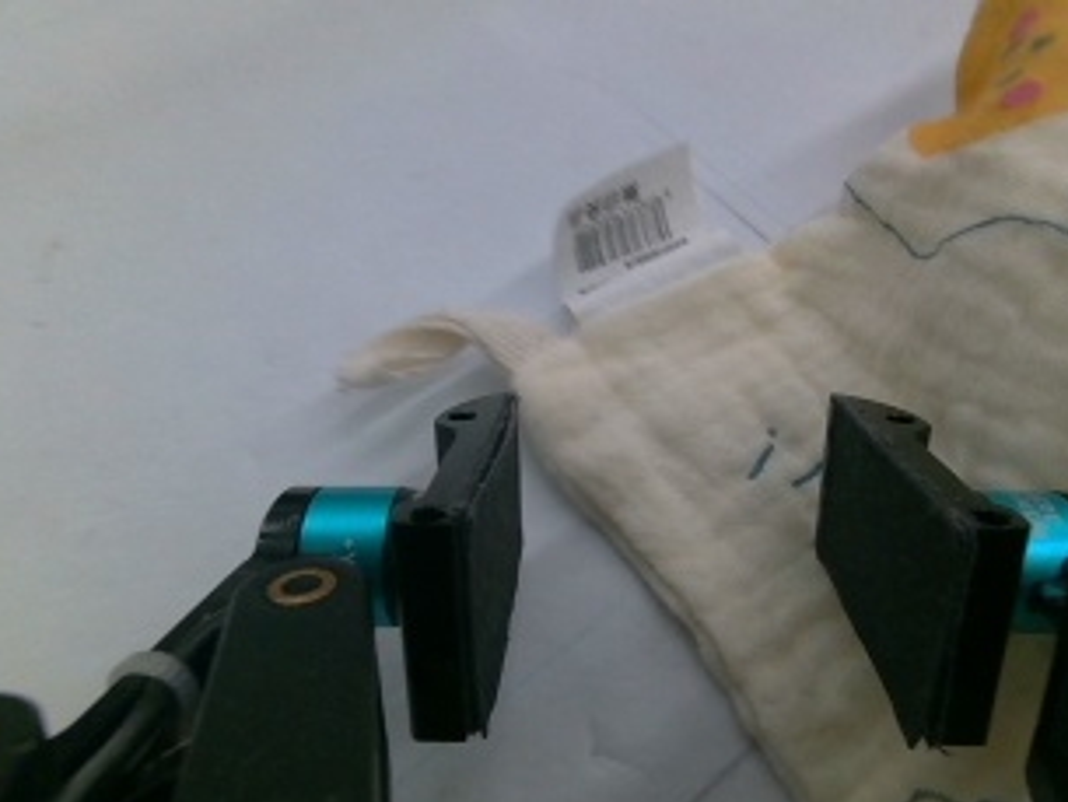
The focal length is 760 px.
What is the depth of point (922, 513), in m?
0.07
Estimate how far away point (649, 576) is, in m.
0.10
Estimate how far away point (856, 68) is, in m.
0.16
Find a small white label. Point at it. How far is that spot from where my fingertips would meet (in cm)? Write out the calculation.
Where the fingertips would meet: pixel (664, 470), depth ≈ 11.4 cm
Small white label: pixel (632, 239), depth ≈ 12.6 cm
Ahead = object depth - fingertip depth = 12.6 - 11.4 = 1.2 cm
Right of the fingertips ≈ -0.4 cm
Down from the fingertips ≈ -3.7 cm
Straight-line distance = √(ahead² + right² + down²) = √(1.2² + (-0.4)² + (-3.7)²) = 3.9 cm
